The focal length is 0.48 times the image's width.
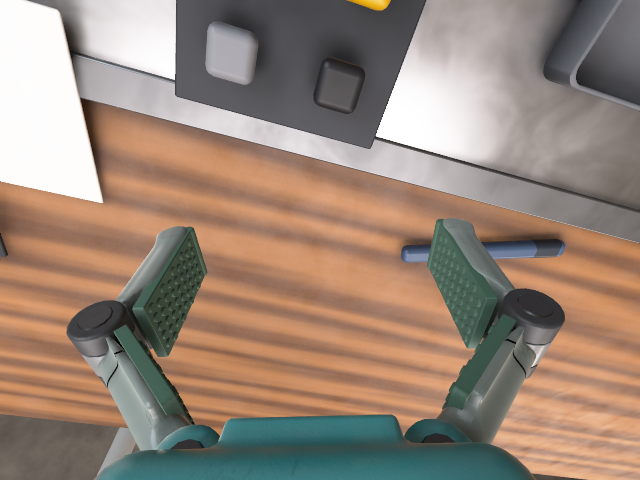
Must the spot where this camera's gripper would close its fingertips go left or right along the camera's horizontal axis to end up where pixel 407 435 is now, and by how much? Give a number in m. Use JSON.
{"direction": "right", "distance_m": 0.019}

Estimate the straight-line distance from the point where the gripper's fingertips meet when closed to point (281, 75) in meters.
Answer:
0.147

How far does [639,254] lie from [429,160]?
0.875 ft

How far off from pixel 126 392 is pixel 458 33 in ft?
0.865

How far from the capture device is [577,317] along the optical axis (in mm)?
392

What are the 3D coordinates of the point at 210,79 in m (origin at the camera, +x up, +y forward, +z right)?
(0.112, 0.224, -0.076)

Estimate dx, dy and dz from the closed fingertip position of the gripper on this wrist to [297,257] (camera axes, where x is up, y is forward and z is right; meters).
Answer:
(-0.016, 0.199, -0.022)

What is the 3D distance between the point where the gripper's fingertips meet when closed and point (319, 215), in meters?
0.171

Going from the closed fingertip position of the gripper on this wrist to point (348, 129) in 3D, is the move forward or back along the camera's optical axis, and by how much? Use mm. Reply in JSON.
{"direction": "forward", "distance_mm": 109}

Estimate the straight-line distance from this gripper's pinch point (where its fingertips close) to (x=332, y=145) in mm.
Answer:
141

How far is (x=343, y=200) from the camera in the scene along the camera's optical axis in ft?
0.972

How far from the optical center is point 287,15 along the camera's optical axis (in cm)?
20.3

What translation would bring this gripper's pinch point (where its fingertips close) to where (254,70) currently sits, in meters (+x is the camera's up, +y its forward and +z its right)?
(0.111, 0.071, -0.040)

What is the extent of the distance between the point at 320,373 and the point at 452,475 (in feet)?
1.443

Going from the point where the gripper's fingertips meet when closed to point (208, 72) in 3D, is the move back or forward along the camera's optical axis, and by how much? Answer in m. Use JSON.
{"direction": "forward", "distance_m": 0.066}

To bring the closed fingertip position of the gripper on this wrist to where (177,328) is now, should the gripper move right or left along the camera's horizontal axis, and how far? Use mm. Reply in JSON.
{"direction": "left", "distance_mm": 49}

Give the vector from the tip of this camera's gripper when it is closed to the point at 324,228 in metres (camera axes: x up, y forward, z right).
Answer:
(0.013, 0.178, 0.006)

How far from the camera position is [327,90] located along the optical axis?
0.678 ft

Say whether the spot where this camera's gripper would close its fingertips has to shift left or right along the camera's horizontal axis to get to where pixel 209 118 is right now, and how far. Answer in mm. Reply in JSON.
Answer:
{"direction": "left", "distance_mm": 81}

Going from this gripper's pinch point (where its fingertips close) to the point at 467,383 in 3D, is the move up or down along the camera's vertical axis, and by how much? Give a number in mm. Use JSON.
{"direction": "down", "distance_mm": 30}
